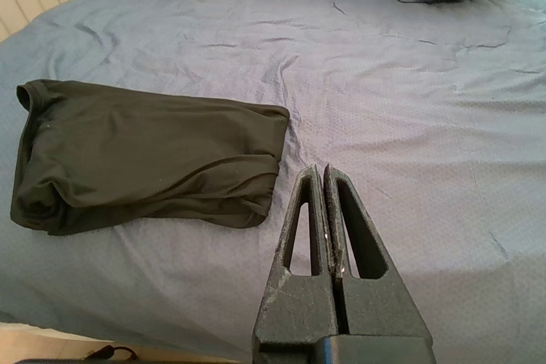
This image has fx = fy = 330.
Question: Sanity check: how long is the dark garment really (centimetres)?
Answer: 32.7 cm

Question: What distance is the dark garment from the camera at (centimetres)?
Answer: 42.0 cm

